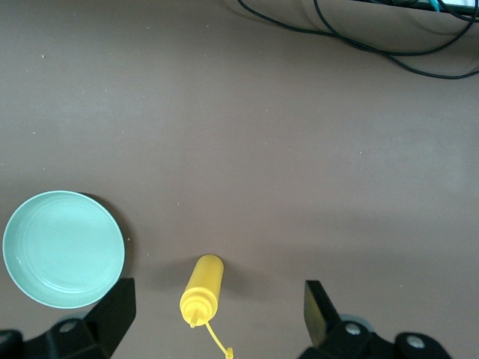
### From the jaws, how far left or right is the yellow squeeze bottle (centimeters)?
3.9 left

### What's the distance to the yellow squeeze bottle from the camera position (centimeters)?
34.8

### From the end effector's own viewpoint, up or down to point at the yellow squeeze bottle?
down

